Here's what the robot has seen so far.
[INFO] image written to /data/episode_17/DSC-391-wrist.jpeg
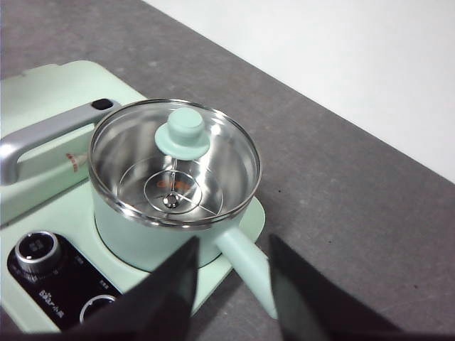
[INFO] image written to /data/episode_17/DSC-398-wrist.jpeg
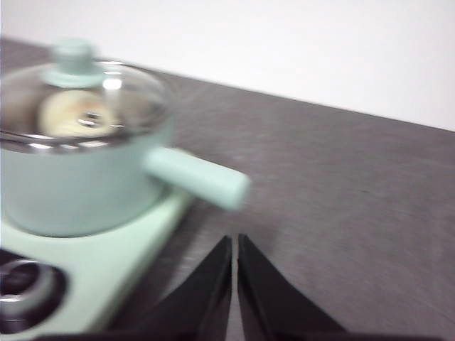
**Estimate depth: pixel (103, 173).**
Roughly 9.3in from the viewpoint.

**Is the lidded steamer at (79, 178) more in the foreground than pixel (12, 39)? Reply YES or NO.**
YES

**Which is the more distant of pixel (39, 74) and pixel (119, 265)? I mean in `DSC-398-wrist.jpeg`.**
My answer is pixel (39, 74).

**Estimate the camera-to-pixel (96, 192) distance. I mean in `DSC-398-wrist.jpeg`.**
Pixel (96, 192) sits about 9.5in away.

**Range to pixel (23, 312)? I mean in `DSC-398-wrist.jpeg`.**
Looks like 7.6in.

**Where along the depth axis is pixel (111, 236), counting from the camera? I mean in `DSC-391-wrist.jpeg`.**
I'd say 11.5in.

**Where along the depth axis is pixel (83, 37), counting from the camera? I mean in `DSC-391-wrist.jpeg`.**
25.8in or so.

